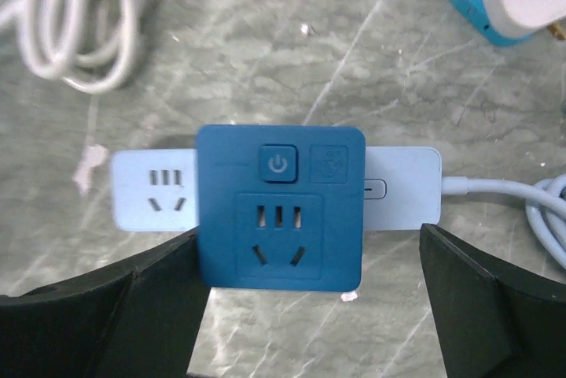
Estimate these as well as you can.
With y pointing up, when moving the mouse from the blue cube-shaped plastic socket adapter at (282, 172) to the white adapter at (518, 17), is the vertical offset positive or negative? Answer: Positive.
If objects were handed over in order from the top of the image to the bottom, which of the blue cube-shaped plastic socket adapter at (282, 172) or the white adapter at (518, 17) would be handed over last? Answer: The blue cube-shaped plastic socket adapter.
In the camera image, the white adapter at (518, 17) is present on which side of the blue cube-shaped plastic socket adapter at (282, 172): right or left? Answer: Right.
